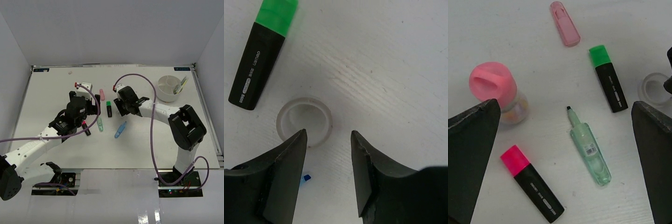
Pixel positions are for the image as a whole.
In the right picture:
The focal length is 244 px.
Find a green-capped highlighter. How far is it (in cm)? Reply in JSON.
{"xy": [607, 78], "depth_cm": 35.9}
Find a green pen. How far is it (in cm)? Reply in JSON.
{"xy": [589, 147], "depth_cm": 32.5}
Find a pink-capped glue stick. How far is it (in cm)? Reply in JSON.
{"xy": [496, 90], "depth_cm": 22.9}
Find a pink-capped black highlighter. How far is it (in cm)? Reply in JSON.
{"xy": [531, 182], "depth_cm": 30.4}
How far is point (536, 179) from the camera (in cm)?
30.6
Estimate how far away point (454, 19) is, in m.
0.398
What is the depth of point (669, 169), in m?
0.092
